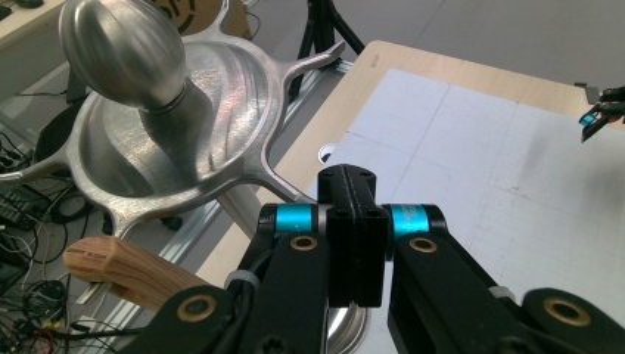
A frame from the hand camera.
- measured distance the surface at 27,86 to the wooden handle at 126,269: 247 centimeters
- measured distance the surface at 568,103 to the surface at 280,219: 71 centimeters
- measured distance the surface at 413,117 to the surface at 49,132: 112 centimeters
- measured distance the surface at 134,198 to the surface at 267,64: 7 centimeters
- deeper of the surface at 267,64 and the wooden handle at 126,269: the surface at 267,64
